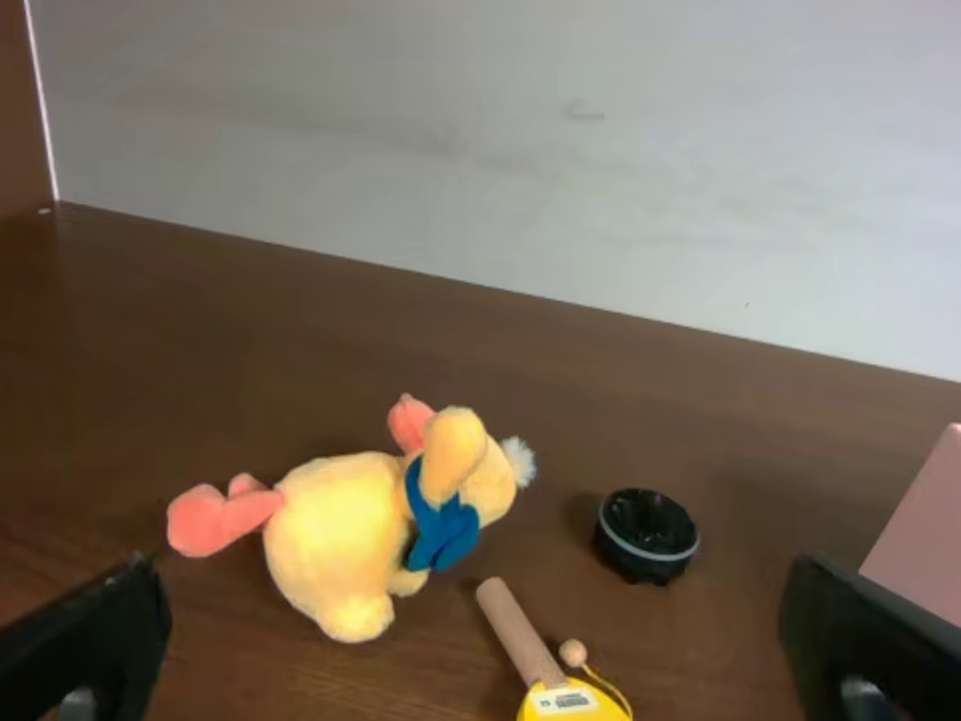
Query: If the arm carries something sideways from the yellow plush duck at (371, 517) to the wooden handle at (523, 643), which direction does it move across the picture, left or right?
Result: right
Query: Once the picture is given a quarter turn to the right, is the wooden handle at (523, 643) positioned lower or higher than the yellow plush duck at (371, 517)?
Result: lower
